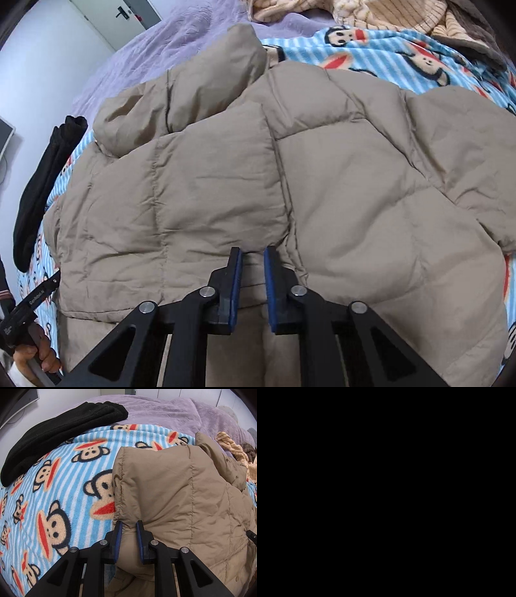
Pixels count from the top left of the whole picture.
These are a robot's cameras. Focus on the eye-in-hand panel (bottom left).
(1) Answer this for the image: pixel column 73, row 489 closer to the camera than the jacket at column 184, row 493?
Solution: no
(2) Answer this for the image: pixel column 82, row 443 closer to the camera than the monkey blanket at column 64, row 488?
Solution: no
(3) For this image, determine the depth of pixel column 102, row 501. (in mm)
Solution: It's roughly 124 millimetres from the lens.
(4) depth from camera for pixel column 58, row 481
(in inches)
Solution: It's roughly 5.2 inches from the lens.
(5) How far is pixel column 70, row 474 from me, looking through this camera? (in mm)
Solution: Roughly 140 millimetres.
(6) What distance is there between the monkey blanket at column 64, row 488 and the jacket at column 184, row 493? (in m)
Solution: Roughly 0.168 metres in a straight line.
